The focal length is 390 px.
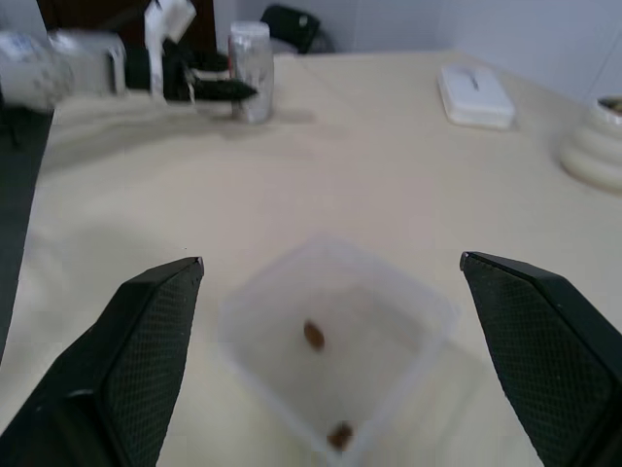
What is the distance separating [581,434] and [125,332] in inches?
2.96

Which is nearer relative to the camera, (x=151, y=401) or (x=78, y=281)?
(x=151, y=401)

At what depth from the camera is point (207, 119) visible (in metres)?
0.50

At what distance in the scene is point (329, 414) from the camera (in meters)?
0.20

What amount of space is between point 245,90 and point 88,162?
0.19 m

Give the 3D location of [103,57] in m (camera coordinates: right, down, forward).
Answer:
(-0.195, -0.168, 0.375)

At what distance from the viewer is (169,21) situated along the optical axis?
1.284 ft

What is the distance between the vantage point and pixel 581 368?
0.06 m

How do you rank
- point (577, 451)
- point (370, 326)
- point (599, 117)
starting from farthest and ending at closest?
1. point (599, 117)
2. point (370, 326)
3. point (577, 451)

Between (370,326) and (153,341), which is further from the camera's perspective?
(370,326)

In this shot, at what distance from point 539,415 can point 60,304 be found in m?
0.28

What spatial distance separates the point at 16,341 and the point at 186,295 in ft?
0.70

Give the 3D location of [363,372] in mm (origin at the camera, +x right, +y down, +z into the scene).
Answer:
(36, 84, 228)

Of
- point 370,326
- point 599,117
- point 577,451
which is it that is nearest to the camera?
point 577,451

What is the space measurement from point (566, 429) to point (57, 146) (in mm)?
492

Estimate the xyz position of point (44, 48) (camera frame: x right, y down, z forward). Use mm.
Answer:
(-232, -163, 344)

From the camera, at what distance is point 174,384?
3.15 inches

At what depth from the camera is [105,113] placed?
49.2cm

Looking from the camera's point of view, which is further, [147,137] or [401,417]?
[147,137]

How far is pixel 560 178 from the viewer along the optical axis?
43.6 centimetres

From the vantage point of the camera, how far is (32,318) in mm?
248

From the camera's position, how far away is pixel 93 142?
43.2cm

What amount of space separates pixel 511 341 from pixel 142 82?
0.43 m
